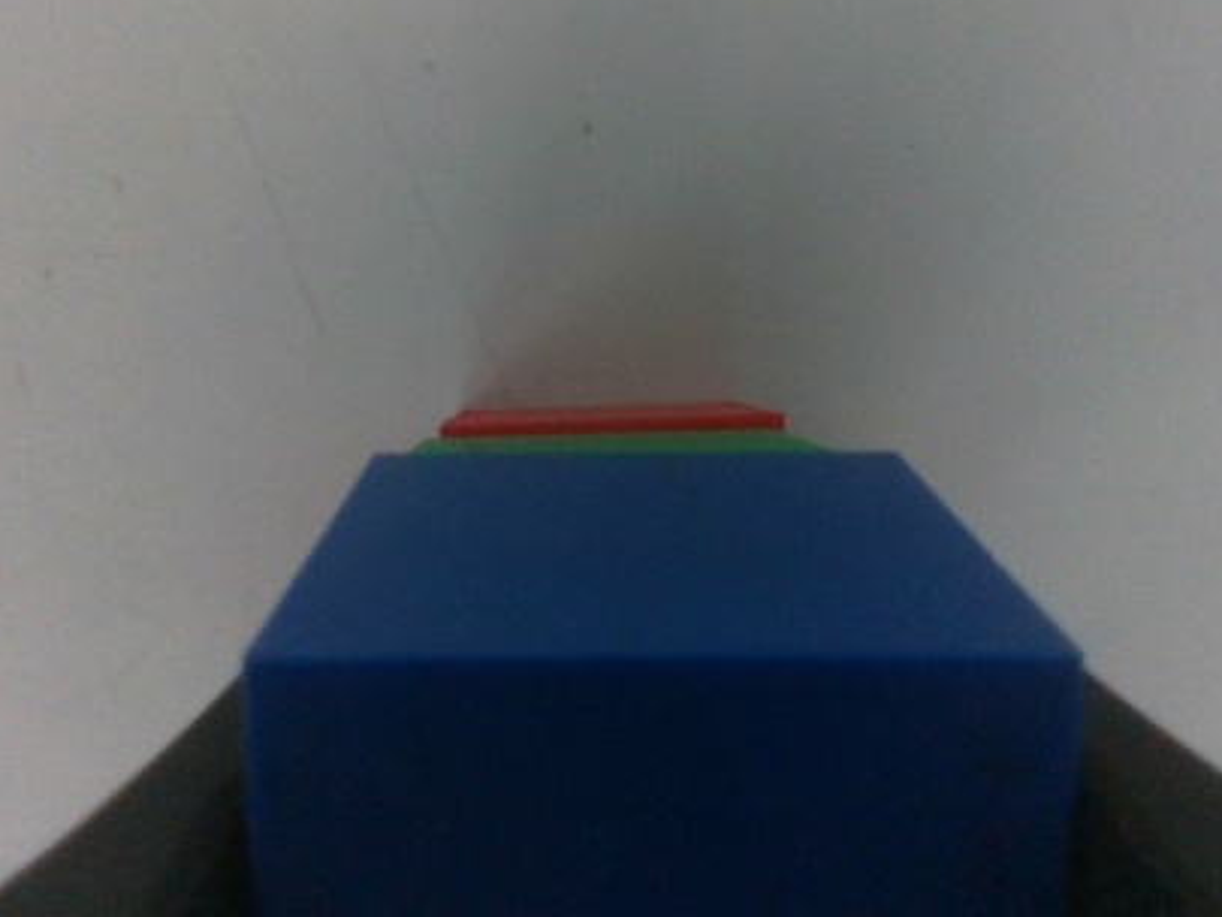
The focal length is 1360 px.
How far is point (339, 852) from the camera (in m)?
0.094
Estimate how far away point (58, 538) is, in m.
0.242
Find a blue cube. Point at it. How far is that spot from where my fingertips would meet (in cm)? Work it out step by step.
Where the fingertips would meet: pixel (658, 709), depth ≈ 11.9 cm
Blue cube: pixel (656, 686), depth ≈ 9.5 cm
Ahead = object depth - fingertip depth = 9.5 - 11.9 = -2.4 cm
Right of the fingertips ≈ -0.1 cm
Down from the fingertips ≈ -0.7 cm
Total distance = sqrt(ahead^2 + right^2 + down^2) = sqrt((-2.4)^2 + (-0.1)^2 + (-0.7)^2) = 2.5 cm
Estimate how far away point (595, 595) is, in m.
0.107
